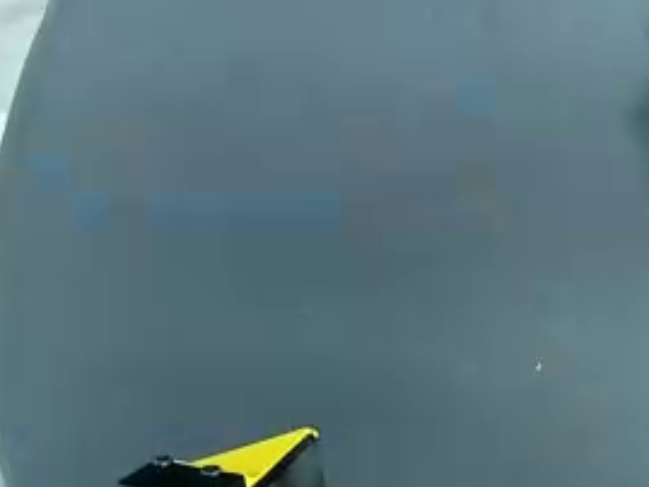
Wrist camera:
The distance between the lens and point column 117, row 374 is 264 mm.
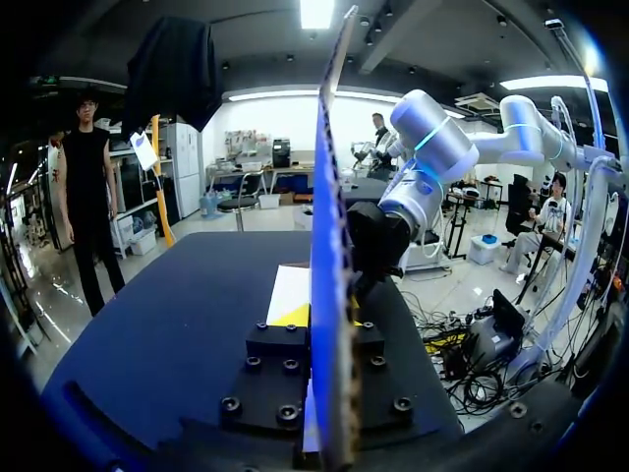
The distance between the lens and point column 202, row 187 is 4075 mm.
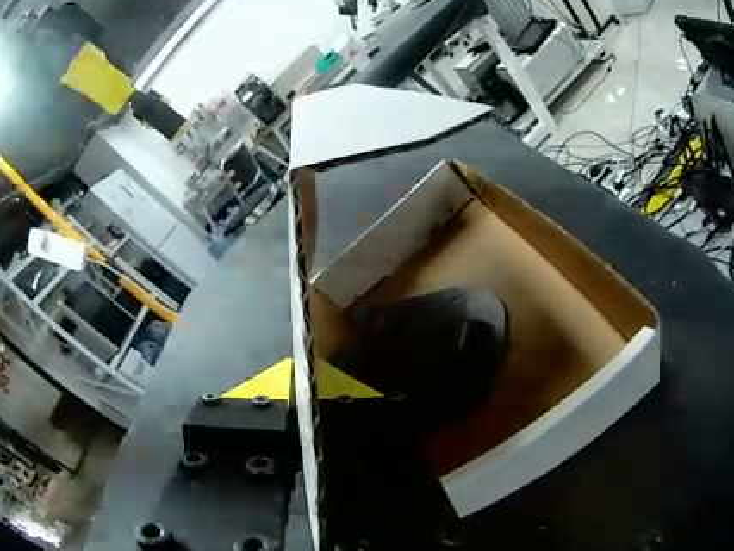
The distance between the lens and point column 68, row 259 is 878 mm.
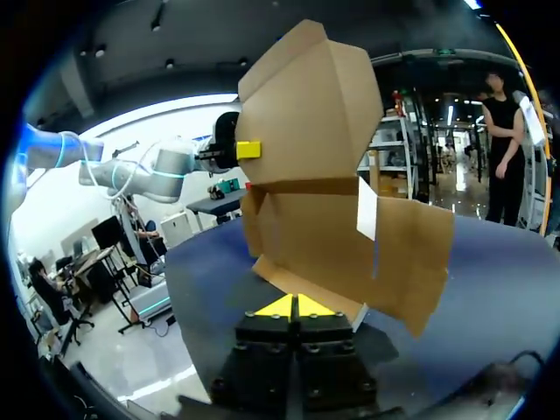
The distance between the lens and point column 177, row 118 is 2315 mm.
